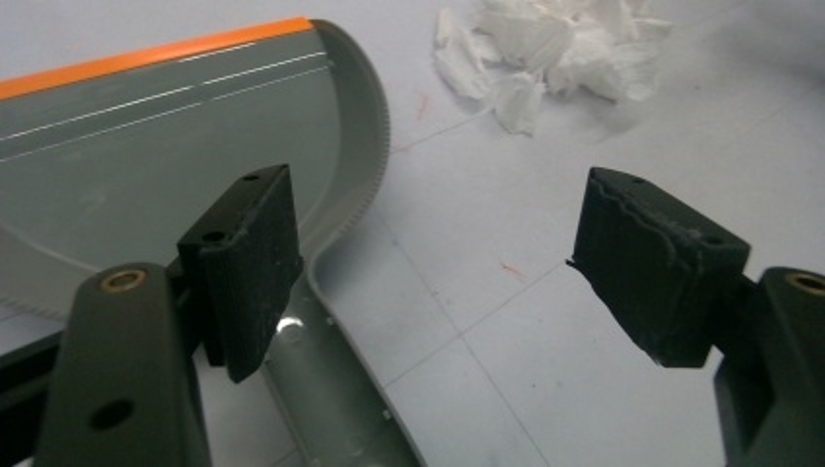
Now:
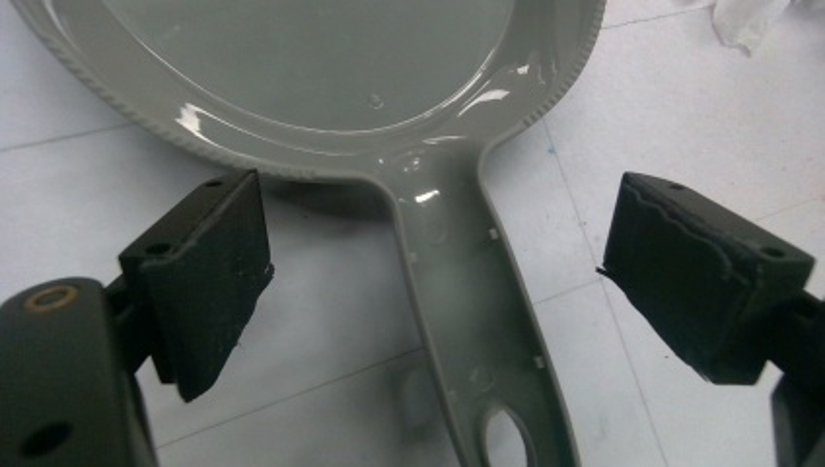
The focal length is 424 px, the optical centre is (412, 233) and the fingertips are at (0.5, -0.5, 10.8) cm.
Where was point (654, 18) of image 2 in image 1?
[453, 127]
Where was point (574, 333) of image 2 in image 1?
[449, 386]
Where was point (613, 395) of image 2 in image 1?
[496, 432]
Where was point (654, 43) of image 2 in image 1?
[458, 144]
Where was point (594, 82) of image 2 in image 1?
[418, 183]
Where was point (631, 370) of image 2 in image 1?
[507, 406]
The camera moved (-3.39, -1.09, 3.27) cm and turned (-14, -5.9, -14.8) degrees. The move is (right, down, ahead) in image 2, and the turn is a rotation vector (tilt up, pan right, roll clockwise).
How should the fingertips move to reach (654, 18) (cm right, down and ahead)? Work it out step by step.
In image 1: (453, 127)
Lens distortion: small
With the camera's turn undone = (453, 127) rotated by (14, 5.9, 14.8) degrees = (547, 27)
Shift in x = 547 - 654 = -107 px
Pixels from centre = 547 - 412 = 135 px
Depth = (focal length × move right - pixels from centre × move ahead) / shift = (424 × (-3.39) - 135 × 3.27) / (-107) = (-1437.36 - 441.45) / (-107) = -1878.81 / (-107) = 17.6 cm
Right of the camera ≈ 10.2 cm
Down from the camera ≈ -9.1 cm
Offset = (right, down, depth) - fingertips = (10.2, -9.1, 17.6) - (0.5, -0.5, 10.8) = (9.7, -8.6, 6.8) cm
Between the fingers? no
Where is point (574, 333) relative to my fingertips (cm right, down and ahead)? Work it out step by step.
In image 1: (449, 386)
Lens distortion: small
With the camera's turn undone = (449, 386) rotated by (14, 5.9, 14.8) degrees = (464, 288)
Shift in x = 464 - 574 = -110 px
Pixels from centre = 464 - 412 = 52 px
Depth = (focal length × move right - pixels from centre × move ahead) / shift = (424 × (-3.39) - 52 × 3.27) / (-110) = (-1437.36 - 170.04) / (-110) = -1607.4 / (-110) = 14.6 cm
Right of the camera = (x - centre x) × depth / focal length = (574 - 412) × 14.6 / 424 = 5.6 cm
Down from the camera = (y - centre y) × depth / focal length = (333 - 233) × 14.6 / 424 = 3.4 cm
Offset = (right, down, depth) - fingertips = (5.6, 3.4, 14.6) - (0.5, -0.5, 10.8) = (5.1, 3.9, 3.8) cm
Between the fingers? no
